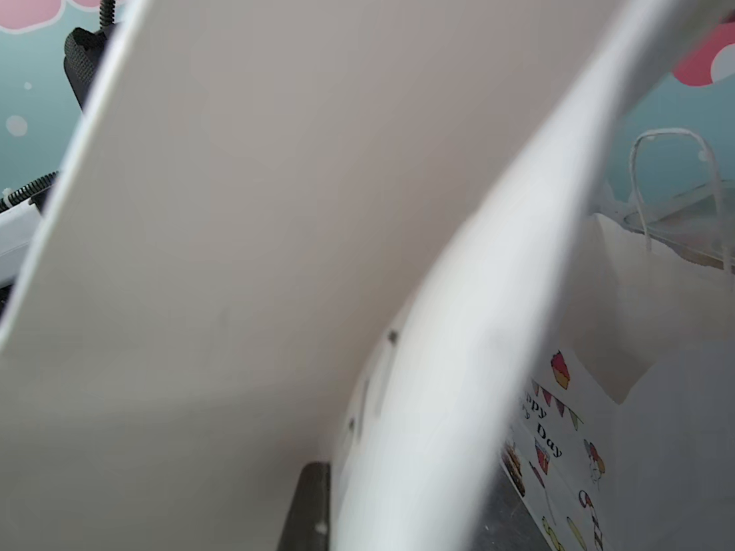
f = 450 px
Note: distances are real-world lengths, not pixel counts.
[INFO] spatial distance the spot at x=554, y=450 to the spot at x=686, y=385: 12.3 centimetres
[INFO] more remote of the spot at x=675, y=372 and the spot at x=655, y=324: The spot at x=655, y=324
[INFO] the spot at x=666, y=482 camera range: 32.2 centimetres
